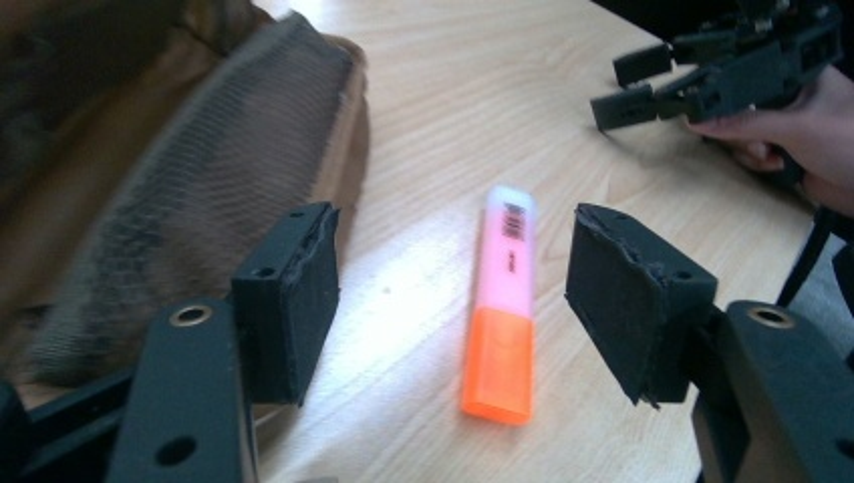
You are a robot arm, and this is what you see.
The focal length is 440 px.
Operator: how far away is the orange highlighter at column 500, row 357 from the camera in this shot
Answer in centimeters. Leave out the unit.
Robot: 16.4
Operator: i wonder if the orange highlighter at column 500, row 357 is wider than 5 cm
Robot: no
